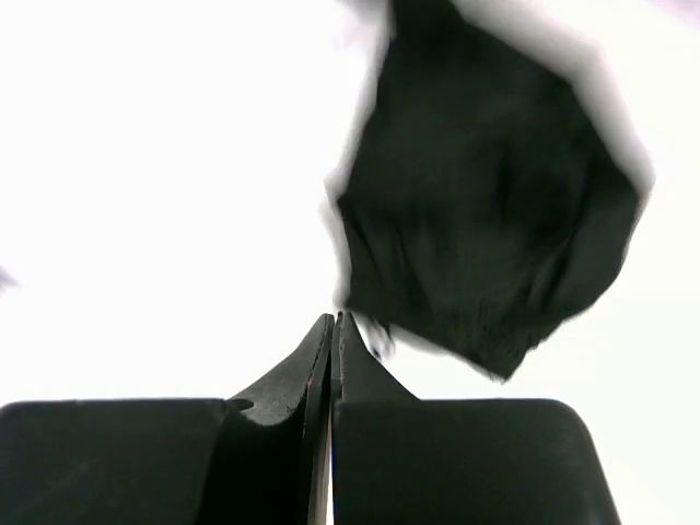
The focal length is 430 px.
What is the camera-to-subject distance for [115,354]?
39.9 centimetres

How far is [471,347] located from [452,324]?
0.092 ft

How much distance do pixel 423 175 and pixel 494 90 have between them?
127mm

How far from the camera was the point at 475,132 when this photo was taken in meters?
0.443

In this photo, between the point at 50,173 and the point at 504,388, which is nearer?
the point at 504,388

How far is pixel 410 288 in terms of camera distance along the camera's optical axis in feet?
1.336

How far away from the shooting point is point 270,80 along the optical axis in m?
0.486

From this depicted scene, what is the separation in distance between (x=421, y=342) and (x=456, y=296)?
0.176ft

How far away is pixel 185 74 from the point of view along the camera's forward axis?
1.600ft

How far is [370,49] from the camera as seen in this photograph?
50.0 centimetres

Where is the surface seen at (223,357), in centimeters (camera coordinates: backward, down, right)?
(-40.1, 8.5, -11.9)

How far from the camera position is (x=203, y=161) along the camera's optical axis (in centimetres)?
45.7

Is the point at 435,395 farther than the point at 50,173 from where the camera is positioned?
No

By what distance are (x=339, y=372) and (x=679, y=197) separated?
510mm

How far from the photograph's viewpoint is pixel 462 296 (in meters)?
0.402

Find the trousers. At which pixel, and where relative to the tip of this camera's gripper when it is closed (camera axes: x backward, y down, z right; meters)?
(492, 219), offset (-0.273, -0.065, 0.142)

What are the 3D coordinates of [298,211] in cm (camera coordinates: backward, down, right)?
(-44.3, -5.5, -5.5)
